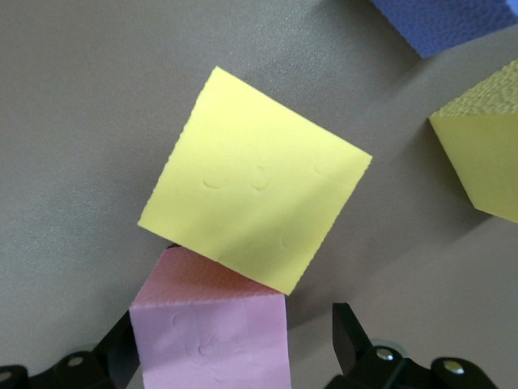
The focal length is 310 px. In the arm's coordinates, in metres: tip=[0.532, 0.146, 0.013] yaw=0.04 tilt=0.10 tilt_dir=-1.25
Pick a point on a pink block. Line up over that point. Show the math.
Pink block: pixel (213, 344)
Going straight down, the gripper lands at: (240, 309)
Error right in the picture ~ -0.008 m
Error up in the picture ~ 0.013 m (measured parallel to the ground, though from here the point appears below the landing spot)
Picture right, in the arm's axes = (cos(yaw), sin(yaw)) = (cos(0.04), sin(0.04)) = (0.999, 0.040)
Picture up, in the arm's axes = (-sin(yaw), cos(yaw)) = (-0.040, 0.999)
Move = error right * picture right + error up * picture up = -0.008 * (0.999, 0.040) + 0.013 * (-0.040, 0.999) = (-0.009, 0.013) m
Target = tip + move = (0.532, 0.146) + (-0.009, 0.013) = (0.523, 0.159) m
Length of the move = sqrt((-0.009)**2 + 0.013**2) = 0.016 m
Already lined up (within 0.02 m)? 0.016 < 0.02, so yes
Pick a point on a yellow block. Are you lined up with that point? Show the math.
Yellow block: pixel (255, 211)
Going straight down, the gripper lands at: (240, 309)
Error right in the picture ~ 0.009 m
Error up in the picture ~ 0.065 m
Picture right, in the arm's axes = (cos(yaw), sin(yaw)) = (cos(0.04), sin(0.04)) = (0.999, 0.040)
Picture up, in the arm's axes = (-sin(yaw), cos(yaw)) = (-0.040, 0.999)
Move = error right * picture right + error up * picture up = 0.009 * (0.999, 0.040) + 0.065 * (-0.040, 0.999) = (0.006, 0.065) m
Target = tip + move = (0.532, 0.146) + (0.006, 0.065) = (0.538, 0.211) m
Length of the move = sqrt(0.006**2 + 0.065**2) = 0.065 m
Lined up (within 0.02 m)? 0.065 >= 0.02, so no
